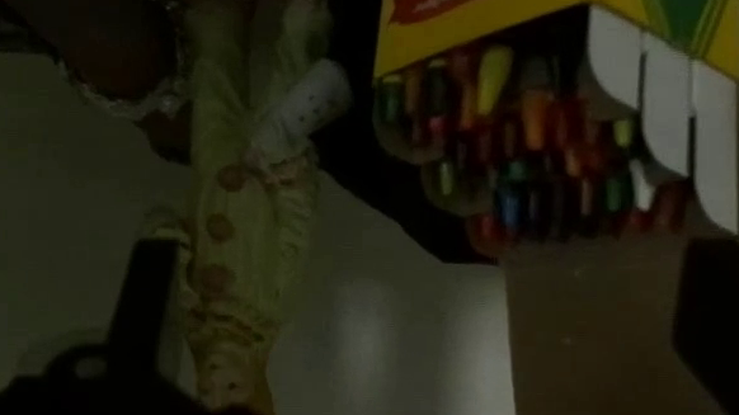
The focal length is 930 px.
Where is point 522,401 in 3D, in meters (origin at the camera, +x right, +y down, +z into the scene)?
(0.042, 0.055, 0.275)

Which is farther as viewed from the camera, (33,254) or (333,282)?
(333,282)

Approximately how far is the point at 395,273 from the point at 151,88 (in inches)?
10.57

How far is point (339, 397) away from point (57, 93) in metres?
0.252

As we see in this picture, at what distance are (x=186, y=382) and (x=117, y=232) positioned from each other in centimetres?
21.1

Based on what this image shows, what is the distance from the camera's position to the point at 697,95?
0.720 ft

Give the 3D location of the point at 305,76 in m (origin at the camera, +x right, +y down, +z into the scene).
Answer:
(-0.024, -0.048, 0.335)

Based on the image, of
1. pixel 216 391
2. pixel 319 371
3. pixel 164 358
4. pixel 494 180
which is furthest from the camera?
pixel 319 371

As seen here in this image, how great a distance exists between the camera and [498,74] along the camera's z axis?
0.752ft

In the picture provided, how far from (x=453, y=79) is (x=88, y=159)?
1.155 feet

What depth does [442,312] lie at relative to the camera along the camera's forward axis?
24.47 inches

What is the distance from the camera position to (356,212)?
0.605 metres

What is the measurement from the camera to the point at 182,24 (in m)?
0.371

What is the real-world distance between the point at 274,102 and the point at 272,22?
44 millimetres

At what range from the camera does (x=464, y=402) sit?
24.27 inches

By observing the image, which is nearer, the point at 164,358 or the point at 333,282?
the point at 164,358

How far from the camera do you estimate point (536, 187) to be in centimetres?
24.6

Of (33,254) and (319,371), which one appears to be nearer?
(33,254)

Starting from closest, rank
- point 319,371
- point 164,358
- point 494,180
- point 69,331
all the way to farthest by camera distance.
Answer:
1. point 164,358
2. point 494,180
3. point 69,331
4. point 319,371

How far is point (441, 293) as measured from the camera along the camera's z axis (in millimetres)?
623

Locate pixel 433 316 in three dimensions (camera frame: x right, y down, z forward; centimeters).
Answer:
(4.0, 7.0, 61.8)

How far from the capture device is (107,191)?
21.08 inches

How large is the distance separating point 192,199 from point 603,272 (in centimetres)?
15.7
